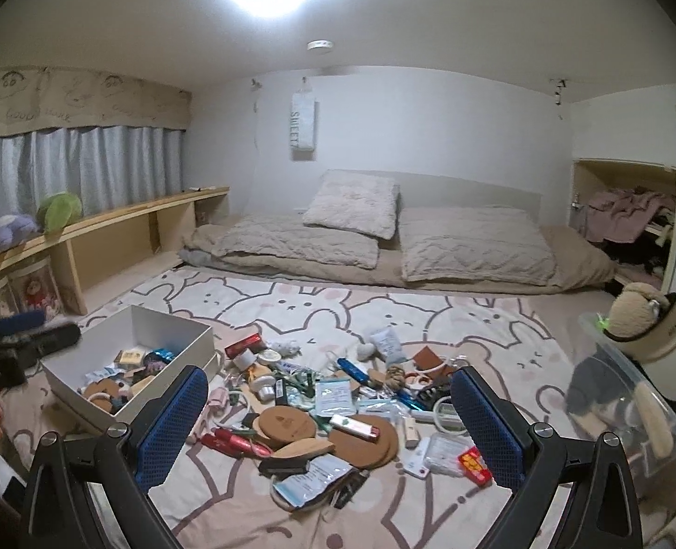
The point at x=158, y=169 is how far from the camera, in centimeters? 125.1 centimeters
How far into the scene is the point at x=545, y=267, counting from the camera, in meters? 0.950 meters
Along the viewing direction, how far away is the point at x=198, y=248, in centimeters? 115.7 centimeters
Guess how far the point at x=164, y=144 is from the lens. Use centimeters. 127.3 centimeters
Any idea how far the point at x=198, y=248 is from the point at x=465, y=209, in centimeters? 121.7 centimeters
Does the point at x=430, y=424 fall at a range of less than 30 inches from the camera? yes
